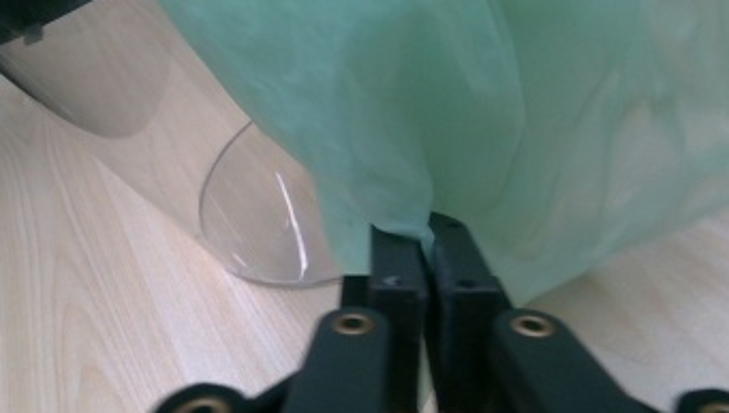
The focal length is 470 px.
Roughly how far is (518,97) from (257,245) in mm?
145

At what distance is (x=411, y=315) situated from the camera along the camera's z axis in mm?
77

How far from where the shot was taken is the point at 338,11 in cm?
8.2

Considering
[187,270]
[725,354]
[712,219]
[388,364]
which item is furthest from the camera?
[187,270]

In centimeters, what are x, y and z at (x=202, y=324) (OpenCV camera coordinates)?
(-7.0, 5.1, 19.9)

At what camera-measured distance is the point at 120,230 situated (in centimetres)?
25.2

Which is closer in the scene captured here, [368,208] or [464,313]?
[464,313]

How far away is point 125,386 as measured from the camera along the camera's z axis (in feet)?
0.62

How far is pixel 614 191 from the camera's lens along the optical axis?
0.481 feet

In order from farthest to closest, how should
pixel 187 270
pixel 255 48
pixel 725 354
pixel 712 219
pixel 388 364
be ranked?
1. pixel 187 270
2. pixel 712 219
3. pixel 725 354
4. pixel 255 48
5. pixel 388 364

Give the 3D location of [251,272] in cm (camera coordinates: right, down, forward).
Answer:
(-5.0, 2.9, 20.5)

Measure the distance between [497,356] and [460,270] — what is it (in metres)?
0.02

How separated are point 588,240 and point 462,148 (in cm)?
7.8

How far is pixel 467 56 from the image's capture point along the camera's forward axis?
92mm

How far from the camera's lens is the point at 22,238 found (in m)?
0.27

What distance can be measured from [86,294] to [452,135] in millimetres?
210

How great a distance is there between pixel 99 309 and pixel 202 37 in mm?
180

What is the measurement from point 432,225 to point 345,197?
0.02m

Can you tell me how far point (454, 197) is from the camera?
121mm

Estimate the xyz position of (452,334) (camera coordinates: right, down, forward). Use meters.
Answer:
(0.014, 0.021, 0.075)

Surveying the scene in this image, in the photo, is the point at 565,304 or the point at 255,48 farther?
the point at 565,304

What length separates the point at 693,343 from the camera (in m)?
0.14

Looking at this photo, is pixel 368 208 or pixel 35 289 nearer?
pixel 368 208
